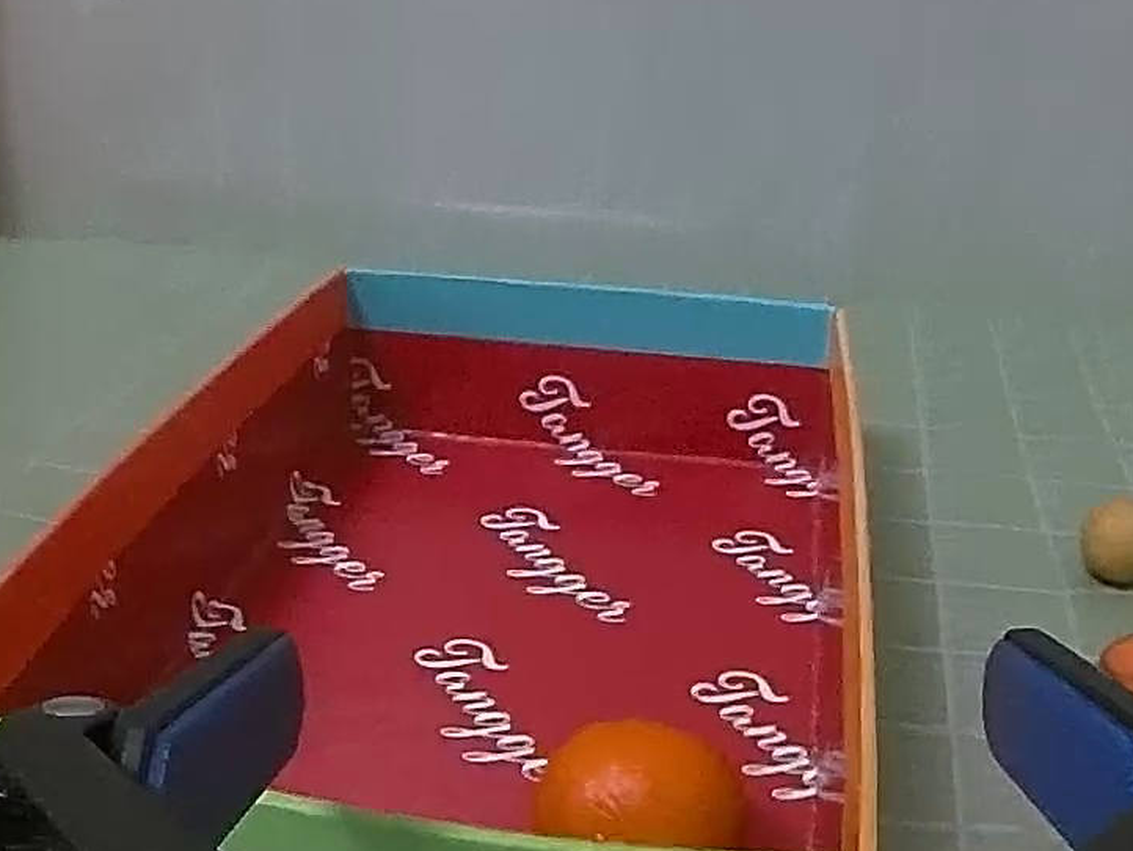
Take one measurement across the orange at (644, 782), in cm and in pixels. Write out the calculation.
Actual size: about 3.9 cm
Endpoints: (540, 773), (747, 792)
Size in pixels = sqrt((747 - 540)^2 + (792 - 773)^2) = 208 px
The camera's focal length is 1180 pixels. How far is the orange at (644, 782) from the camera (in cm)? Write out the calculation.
Distance from the camera = focal length * actual size / size in pixels = 1180 * 3.9 / 208 = 22.1 cm
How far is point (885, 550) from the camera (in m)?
0.353
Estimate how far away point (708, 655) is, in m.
0.299
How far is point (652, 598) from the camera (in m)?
0.322
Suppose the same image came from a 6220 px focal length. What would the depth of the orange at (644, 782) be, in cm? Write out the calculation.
Distance from the camera = focal length * actual size / size in pixels = 6220 * 3.9 / 208 = 116.6 cm
